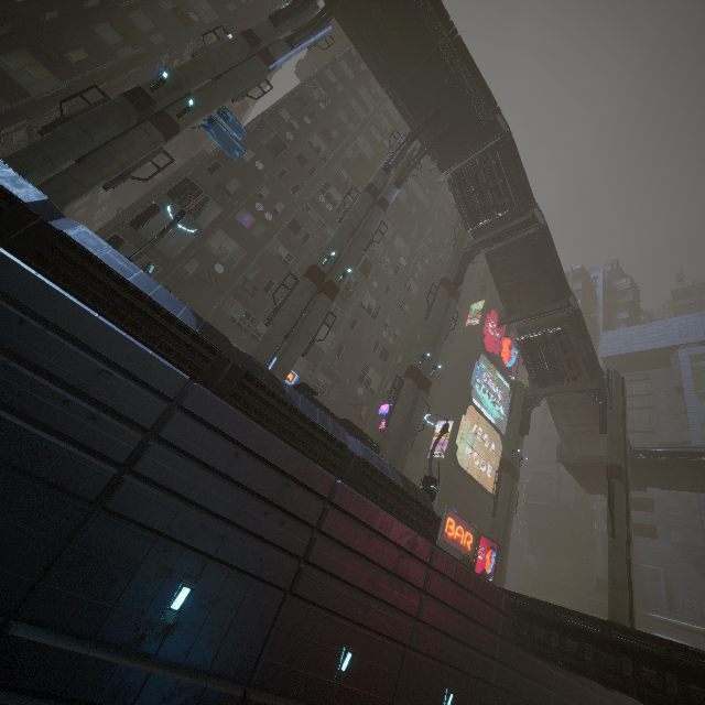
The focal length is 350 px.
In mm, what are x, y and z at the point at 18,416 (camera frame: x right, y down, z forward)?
(-7328, 1413, 7727)

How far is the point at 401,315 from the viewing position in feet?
113

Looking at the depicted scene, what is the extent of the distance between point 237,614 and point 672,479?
3532cm

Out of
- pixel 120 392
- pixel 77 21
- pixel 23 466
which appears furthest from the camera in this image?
pixel 77 21

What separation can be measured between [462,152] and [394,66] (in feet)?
25.7

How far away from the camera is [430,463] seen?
64.1 ft

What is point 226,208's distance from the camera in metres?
22.6

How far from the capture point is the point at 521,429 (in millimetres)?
30609

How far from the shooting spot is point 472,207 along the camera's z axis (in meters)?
26.7

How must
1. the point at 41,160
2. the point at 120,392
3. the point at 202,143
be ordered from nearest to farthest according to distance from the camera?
the point at 120,392 < the point at 41,160 < the point at 202,143

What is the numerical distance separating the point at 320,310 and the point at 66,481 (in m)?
13.2

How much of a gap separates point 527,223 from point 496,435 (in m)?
22.7

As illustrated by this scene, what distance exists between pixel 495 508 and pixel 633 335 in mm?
42457

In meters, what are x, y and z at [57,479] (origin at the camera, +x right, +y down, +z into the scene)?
(-6.50, 2.81, 7.78)

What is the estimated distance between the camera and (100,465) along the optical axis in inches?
327

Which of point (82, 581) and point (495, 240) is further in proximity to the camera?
point (495, 240)

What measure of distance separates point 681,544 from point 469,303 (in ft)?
109

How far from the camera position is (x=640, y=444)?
144 feet

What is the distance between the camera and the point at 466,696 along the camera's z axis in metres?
14.7

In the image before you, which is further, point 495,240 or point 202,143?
point 202,143

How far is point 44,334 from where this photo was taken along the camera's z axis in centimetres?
812

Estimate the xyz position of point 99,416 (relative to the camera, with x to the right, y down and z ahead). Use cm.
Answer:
(-608, 155, 848)

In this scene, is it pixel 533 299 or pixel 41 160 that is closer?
pixel 41 160
